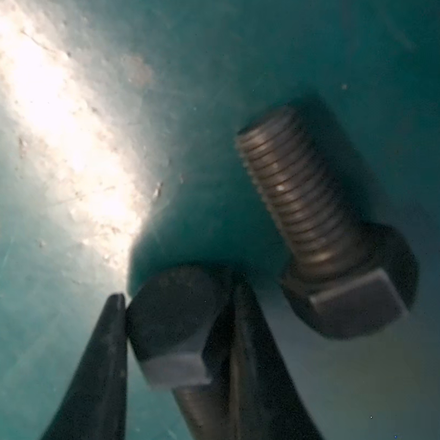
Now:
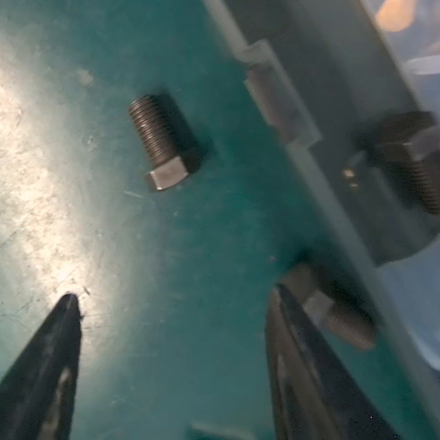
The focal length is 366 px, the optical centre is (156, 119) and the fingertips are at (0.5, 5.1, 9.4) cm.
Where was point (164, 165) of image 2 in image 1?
[343, 282]
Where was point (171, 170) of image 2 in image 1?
[365, 298]
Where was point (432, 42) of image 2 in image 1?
out of view
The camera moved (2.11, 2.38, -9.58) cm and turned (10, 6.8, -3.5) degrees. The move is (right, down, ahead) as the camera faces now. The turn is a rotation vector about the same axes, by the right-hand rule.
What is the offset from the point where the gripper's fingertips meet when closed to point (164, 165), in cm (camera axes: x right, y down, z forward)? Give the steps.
Match in image 1: (343, 282)
Lens distortion: small
Without the rotation = (343, 282) rotated by (-10, -6.8, 3.5) degrees = (294, 365)
Shift in y = 365 - 165 = 200 px
Pixels from centre = 365 - 119 = 246 px
Depth = (focal length · move down - pixels from centre · move ahead) / shift = (366 · 2.38 - 246 · (-9.58)) / 200 = (871.08 - (-2356.68)) / 200 = 3227.76 / 200 = 16.1 cm
Right of the camera = (x - centre x) · depth / focal length = (164 - 156) · 16.1 / 366 = 0.4 cm
Down from the camera = (y - centre y) · depth / focal length = (165 - 119) · 16.1 / 366 = 2.0 cm
From the fingertips = (right, down, depth) - fingertips = (0.4, 2.0, 16.1) - (0.5, 5.1, 9.4) = (-0.1, -3.1, 6.7) cm
Between the fingers? no
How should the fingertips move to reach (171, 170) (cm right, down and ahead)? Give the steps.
Match in image 1: (365, 298)
Lens distortion: small
Without the rotation = (365, 298) rotated by (-10, -6.8, 3.5) degrees = (316, 384)
Shift in y = 384 - 170 = 214 px
Pixels from centre = 384 - 119 = 265 px
Depth = (focal length · move down - pixels from centre · move ahead) / shift = (366 · 2.38 - 265 · (-9.58)) / 214 = (871.08 - (-2538.7)) / 214 = 3409.78 / 214 = 15.9 cm
Right of the camera = (x - centre x) · depth / focal length = (171 - 156) · 15.9 / 366 = 0.7 cm
Down from the camera = (y - centre y) · depth / focal length = (170 - 119) · 15.9 / 366 = 2.2 cm
From the fingertips = (right, down, depth) - fingertips = (0.7, 2.2, 15.9) - (0.5, 5.1, 9.4) = (0.2, -2.9, 6.5) cm
Between the fingers? no
